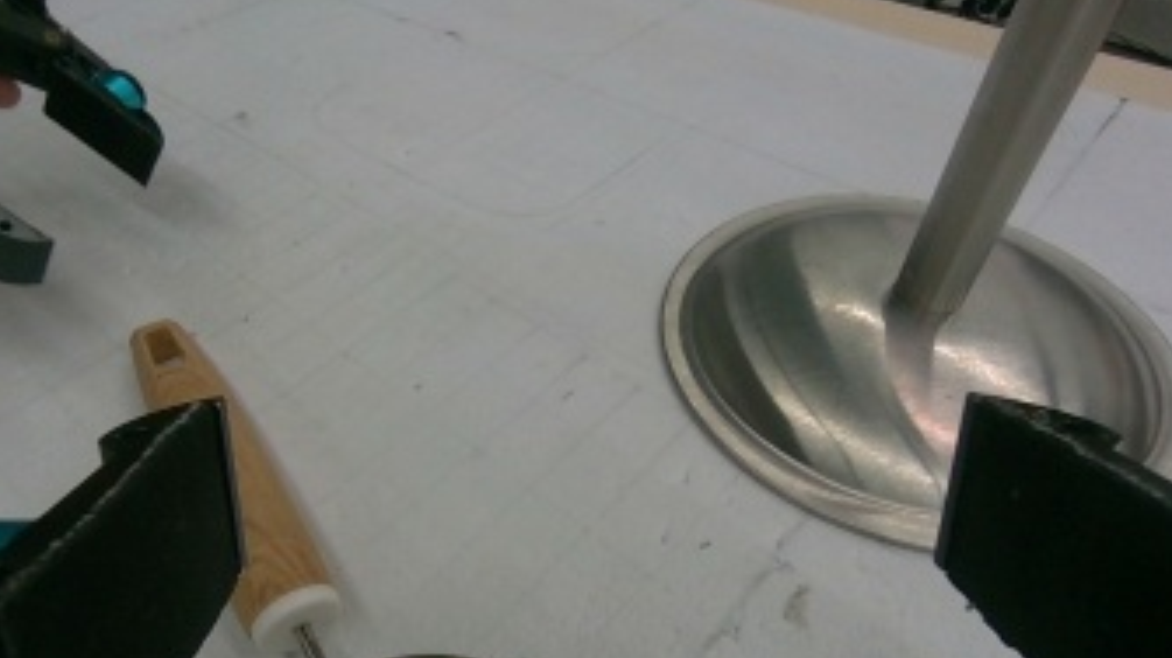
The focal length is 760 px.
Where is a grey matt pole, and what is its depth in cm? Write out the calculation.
Position in the image: (1054, 50)
Edges: (966, 118), (1037, 156)
Size in the image = √((1037 − 966)² + (156 − 118)²) = 81 px
True size ≈ 1.8 cm
Distance = focal length × true size ÷ size in the image = 760 × 1.8 ÷ 81 = 16.9 cm
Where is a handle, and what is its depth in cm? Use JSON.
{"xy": [281, 596], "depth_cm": 16.4}
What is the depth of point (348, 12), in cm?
41.8
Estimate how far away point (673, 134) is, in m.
0.315
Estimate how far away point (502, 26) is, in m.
0.395
